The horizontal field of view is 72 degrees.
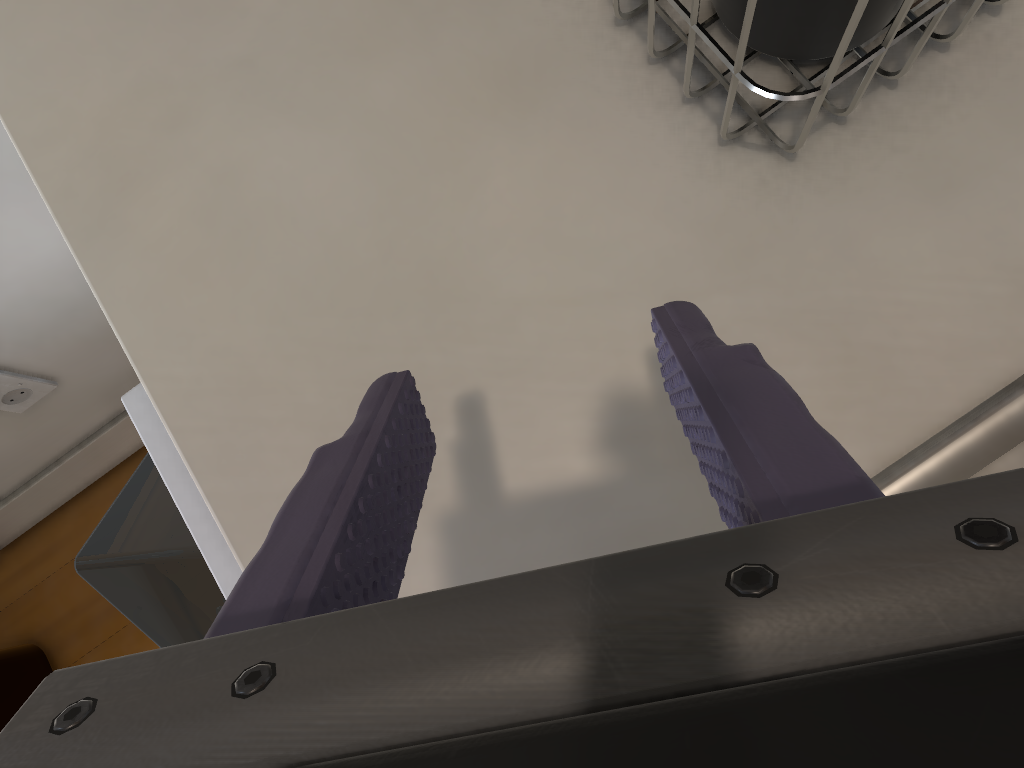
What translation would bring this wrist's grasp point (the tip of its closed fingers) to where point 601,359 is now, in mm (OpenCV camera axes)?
(29, -9, 99)

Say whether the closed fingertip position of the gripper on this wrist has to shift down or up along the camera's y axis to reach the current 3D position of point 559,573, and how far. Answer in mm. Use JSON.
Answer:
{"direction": "down", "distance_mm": 21}

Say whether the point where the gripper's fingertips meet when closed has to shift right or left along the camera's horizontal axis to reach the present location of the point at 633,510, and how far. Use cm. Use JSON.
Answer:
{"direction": "right", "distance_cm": 4.0}

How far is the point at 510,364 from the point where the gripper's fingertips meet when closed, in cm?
10.6

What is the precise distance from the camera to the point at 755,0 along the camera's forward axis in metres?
0.204

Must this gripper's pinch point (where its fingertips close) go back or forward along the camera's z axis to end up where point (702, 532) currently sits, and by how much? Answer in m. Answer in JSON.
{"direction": "forward", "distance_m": 0.081}

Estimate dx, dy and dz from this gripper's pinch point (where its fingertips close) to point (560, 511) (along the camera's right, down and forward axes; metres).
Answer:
(0.012, 0.051, 0.092)

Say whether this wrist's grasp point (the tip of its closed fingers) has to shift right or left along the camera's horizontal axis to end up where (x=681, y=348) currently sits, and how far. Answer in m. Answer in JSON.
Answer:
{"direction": "right", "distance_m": 0.028}

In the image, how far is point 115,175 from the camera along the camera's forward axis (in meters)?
0.342

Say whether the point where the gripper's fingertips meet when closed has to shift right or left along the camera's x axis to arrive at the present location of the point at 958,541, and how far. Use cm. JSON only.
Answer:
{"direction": "right", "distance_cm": 3.3}

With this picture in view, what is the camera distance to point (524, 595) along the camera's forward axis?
7.3cm

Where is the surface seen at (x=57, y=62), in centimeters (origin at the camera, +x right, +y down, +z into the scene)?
(-23.1, -16.4, 36.0)

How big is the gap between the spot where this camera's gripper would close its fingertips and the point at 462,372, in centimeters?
11.2

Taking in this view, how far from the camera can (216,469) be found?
306mm

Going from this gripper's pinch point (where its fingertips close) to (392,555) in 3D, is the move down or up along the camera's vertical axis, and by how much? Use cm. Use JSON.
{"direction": "down", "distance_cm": 3.4}

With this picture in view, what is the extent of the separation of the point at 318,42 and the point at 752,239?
0.723 ft

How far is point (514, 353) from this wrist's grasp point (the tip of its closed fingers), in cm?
10.7

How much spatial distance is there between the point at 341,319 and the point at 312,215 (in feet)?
0.170

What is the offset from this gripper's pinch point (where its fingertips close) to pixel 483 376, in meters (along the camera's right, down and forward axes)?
(-0.019, -0.002, 0.106)

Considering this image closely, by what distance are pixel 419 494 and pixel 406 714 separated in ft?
0.345
